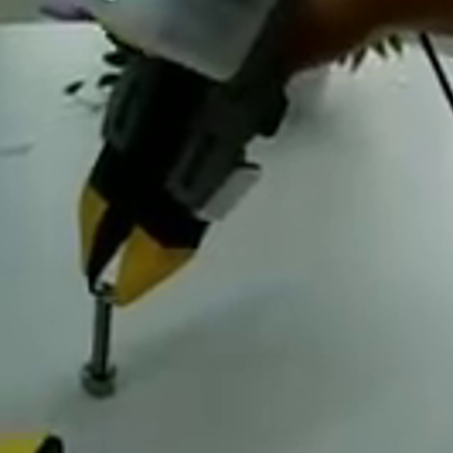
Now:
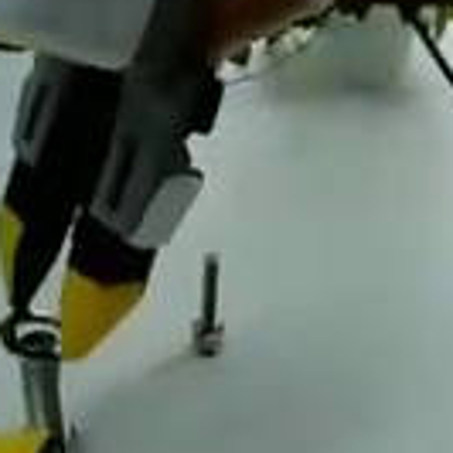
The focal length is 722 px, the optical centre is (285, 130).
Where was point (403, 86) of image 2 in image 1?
[320, 112]
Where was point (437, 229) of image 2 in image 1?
[353, 261]
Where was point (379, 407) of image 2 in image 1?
[291, 450]
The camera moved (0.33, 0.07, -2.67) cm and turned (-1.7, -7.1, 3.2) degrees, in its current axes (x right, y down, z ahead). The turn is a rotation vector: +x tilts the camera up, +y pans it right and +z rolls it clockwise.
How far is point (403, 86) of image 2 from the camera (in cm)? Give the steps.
Same point in image 1: (320, 112)
Lens distortion: small
Corrected for the turn = (320, 112) rotated by (1.7, 7.1, -3.2) degrees = (409, 86)
Shift in x = 409 − 403 = 6 px, too small to triangulate
Depth ≈ 112.3 cm
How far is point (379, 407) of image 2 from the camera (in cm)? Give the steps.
Same point in image 1: (291, 450)
Lens distortion: too large to triangulate
Depth ≈ 36.7 cm
